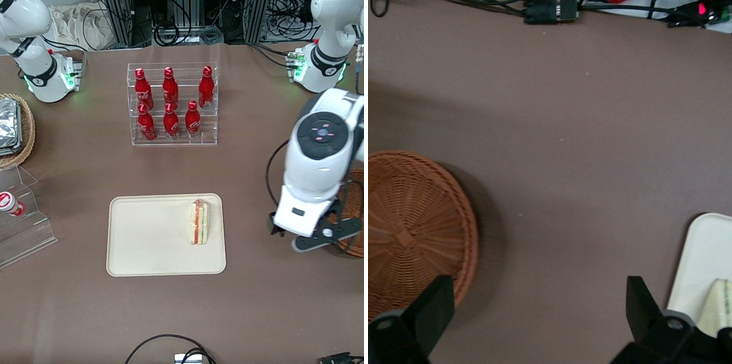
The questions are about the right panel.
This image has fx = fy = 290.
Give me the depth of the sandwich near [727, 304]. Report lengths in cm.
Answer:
Around 39.5cm.
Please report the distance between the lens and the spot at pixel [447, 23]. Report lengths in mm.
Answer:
The depth is 525mm.
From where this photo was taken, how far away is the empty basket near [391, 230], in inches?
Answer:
It's about 20.3in away.
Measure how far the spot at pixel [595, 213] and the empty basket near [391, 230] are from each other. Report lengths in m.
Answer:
roughly 0.349m
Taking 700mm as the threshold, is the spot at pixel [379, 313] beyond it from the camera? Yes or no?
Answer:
no
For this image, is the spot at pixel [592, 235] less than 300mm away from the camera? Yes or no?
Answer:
no
